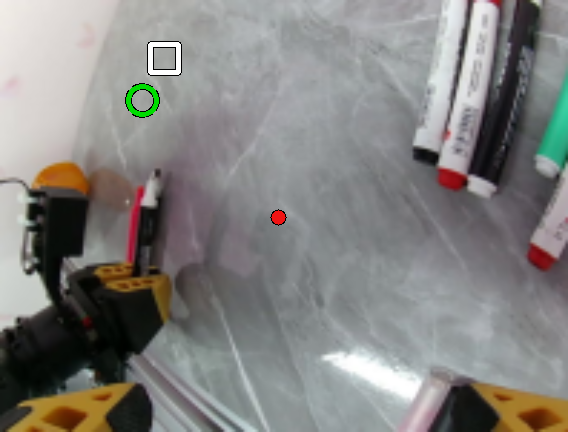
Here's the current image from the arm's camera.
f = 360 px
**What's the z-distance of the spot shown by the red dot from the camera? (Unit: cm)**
23.9

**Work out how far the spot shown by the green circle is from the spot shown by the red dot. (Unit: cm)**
26.7

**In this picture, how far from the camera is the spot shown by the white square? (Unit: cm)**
37.2

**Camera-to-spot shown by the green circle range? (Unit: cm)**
39.3

